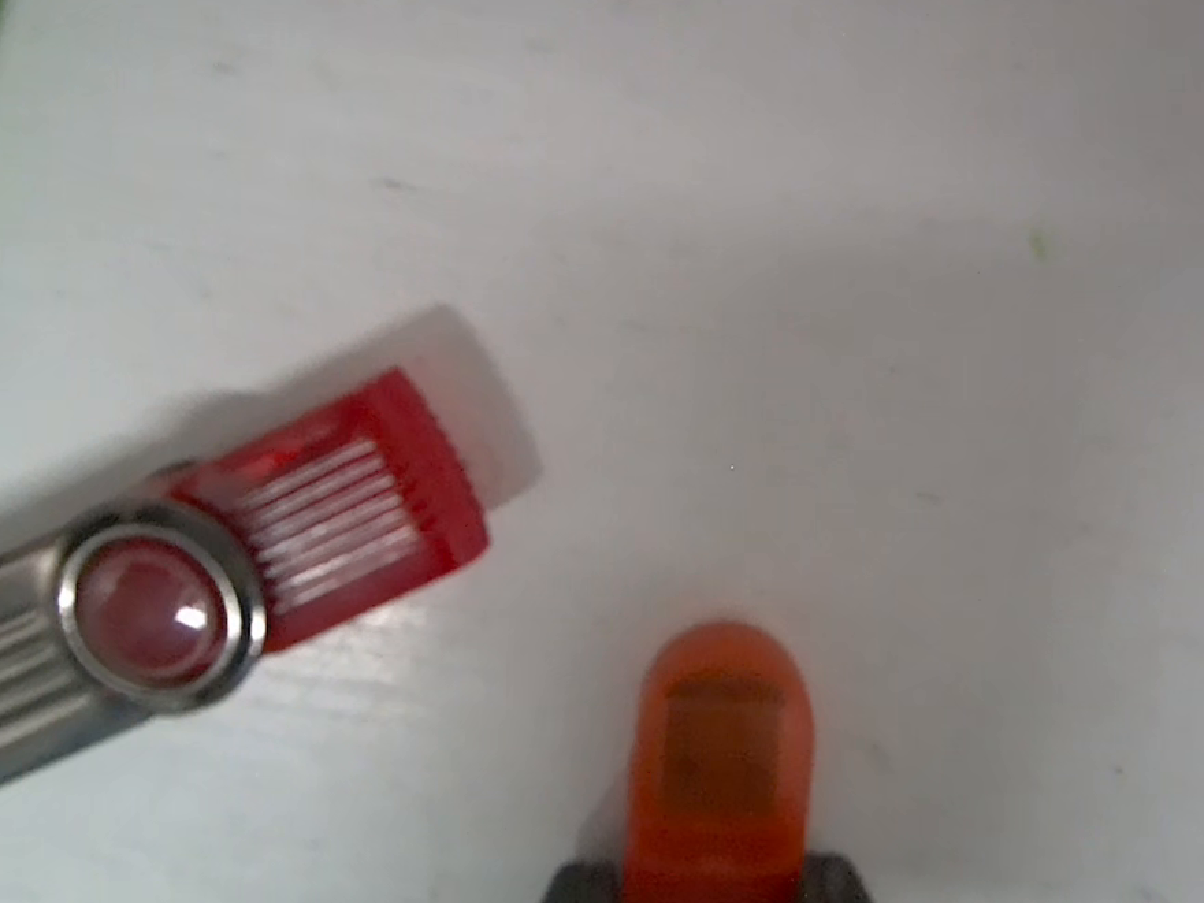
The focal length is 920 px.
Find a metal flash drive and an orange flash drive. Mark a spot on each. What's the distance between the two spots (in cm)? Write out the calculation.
Metal flash drive: at (118, 624), depth ≈ 7.8 cm
Orange flash drive: at (728, 721), depth ≈ 8.5 cm
Offset across the image ≈ 5.3 cm
Depth offset = 8.5 - 7.8 = 0.7 cm
Straight-line distance = sqrt(offset across the image^2 + depth offset^2) = sqrt(5.3^2 + 0.7^2) = 5.3 cm
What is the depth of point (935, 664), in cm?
9.1
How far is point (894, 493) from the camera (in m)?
0.087
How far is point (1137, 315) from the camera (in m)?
0.083
